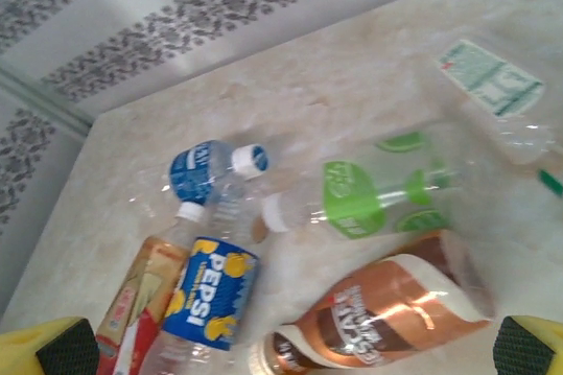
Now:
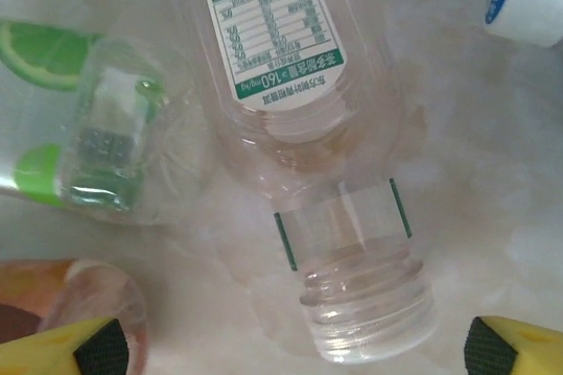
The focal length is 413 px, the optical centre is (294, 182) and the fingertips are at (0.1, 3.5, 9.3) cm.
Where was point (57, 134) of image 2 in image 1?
[419, 164]
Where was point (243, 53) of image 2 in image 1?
[492, 101]
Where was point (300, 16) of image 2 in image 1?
[513, 78]
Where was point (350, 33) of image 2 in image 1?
[540, 74]
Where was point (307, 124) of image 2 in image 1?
[539, 111]
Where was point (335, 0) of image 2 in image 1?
[528, 68]
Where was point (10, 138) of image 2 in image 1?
[397, 174]
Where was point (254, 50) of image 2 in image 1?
[496, 97]
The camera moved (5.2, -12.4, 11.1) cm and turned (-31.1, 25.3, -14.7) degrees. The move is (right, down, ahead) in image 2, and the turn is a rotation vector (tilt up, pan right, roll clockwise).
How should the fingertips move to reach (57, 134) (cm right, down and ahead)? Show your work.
Same point in image 1: (419, 164)
Lens distortion: small
With the camera's turn undone = (419, 164) rotated by (31.1, -25.3, 14.7) degrees = (268, -73)
Disparity in x = 268 - 57 = 211 px
Pixels from centre = 268 - 294 = -26 px
Depth = (focal length * move right - pixels from centre * move ahead) / disparity = (413 * 5.2 - (-26) * 11.1) / 211 = (2147.6 - (-288.6)) / 211 = 2436.2 / 211 = 11.5 cm
Right of the camera = (x - centre x) * depth / focal length = (57 - 294) * 11.5 / 413 = -6.6 cm
Down from the camera = (y - centre y) * depth / focal length = (134 - 182) * 11.5 / 413 = -1.3 cm
From the fingertips = (right, down, depth) - fingertips = (-6.6, -1.3, 11.5) - (0.1, 3.5, 9.3) = (-6.7, -4.8, 2.2) cm
Between the fingers? no
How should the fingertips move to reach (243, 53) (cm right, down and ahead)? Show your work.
Same point in image 1: (492, 101)
Lens distortion: small
With the camera's turn undone = (492, 101) rotated by (31.1, -25.3, 14.7) degrees = (364, -116)
Disparity in y = -116 - 53 = -169 px
Pixels from centre = -116 - 182 = -298 px
Depth = (focal length * move down - pixels from centre * move ahead) / disparity = (413 * (-12.4) - (-298) * 11.1) / (-169) = (-5121.2 - (-3307.8)) / (-169) = -1813.4 / (-169) = 10.7 cm
Right of the camera = (x - centre x) * depth / focal length = (243 - 294) * 10.7 / 413 = -1.3 cm
Down from the camera = (y - centre y) * depth / focal length = (53 - 182) * 10.7 / 413 = -3.3 cm
From the fingertips = (right, down, depth) - fingertips = (-1.3, -3.3, 10.7) - (0.1, 3.5, 9.3) = (-1.4, -6.8, 1.4) cm
Between the fingers? no
